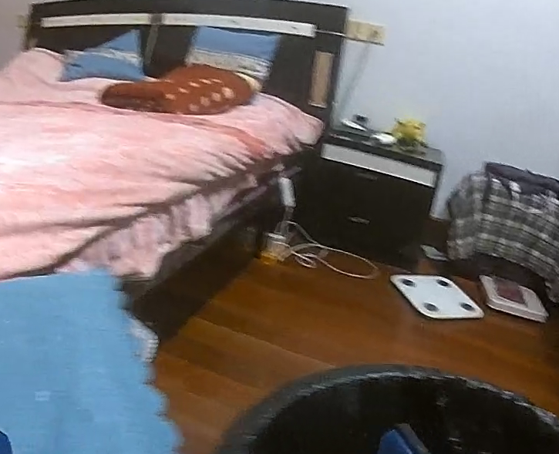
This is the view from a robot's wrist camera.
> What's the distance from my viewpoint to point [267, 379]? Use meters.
1.14 m
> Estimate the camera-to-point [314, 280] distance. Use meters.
1.67 m
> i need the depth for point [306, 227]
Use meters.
1.97 m
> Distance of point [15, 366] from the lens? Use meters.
0.34 m
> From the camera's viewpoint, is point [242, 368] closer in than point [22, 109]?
yes
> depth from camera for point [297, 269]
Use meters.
1.73 m
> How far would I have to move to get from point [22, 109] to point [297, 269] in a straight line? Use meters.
1.14 m
